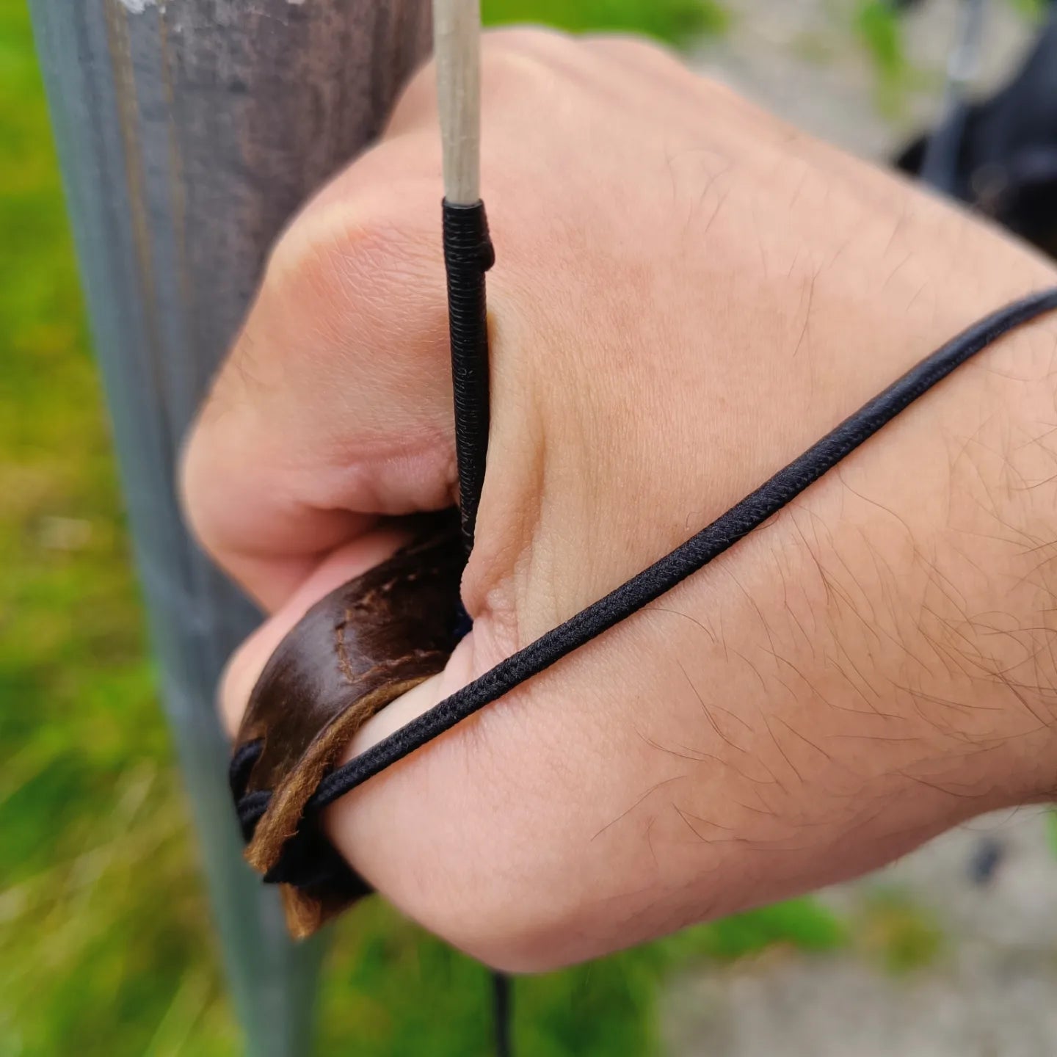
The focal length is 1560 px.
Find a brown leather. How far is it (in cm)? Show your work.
Position in the image: (345, 689)
Edges: (256, 867), (443, 515)
Size in the image = √((443 - 256)² + (867 - 515)²) = 399 px
True size ≈ 5.5 cm
Distance from the camera = focal length × true size / size in the image = 1560 × 5.5 / 399 = 21.5 cm
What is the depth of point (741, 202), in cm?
21.3
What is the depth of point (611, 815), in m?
0.197
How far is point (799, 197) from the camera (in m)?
0.220
